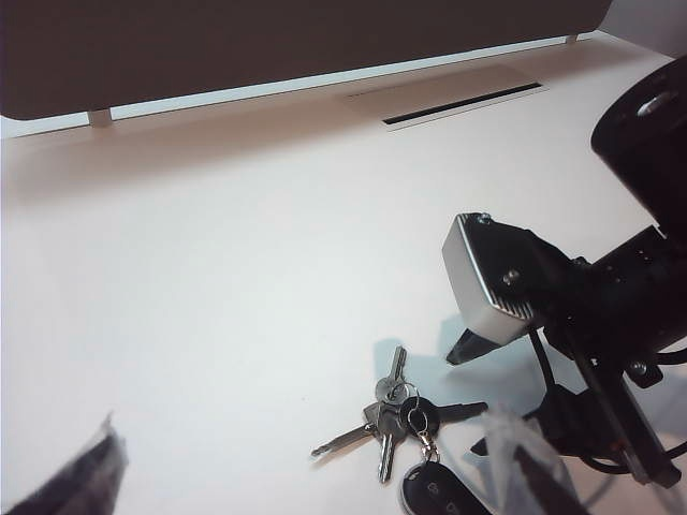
Toward the fob at (433, 490), does the thin key at (388, 392) need to move up or down in the image? down
To narrow the gripper's gap from the fob at (433, 490), is a move to the left or to the right needed? right
In this view, are the fingertips located to the left of the thin key at (388, 392)? Yep.
